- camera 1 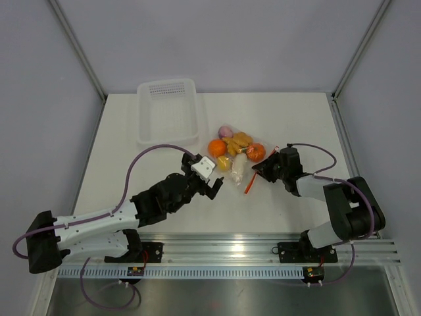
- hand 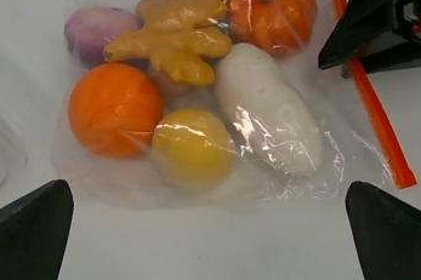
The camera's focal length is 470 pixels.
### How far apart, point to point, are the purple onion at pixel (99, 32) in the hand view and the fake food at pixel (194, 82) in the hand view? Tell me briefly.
Looks like 10.1 centimetres.

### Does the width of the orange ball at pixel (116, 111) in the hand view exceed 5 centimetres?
yes

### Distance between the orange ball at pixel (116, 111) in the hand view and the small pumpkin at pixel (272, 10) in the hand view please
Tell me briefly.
About 15.8 centimetres apart.

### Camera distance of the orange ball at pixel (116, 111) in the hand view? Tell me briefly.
35.1 centimetres or so.

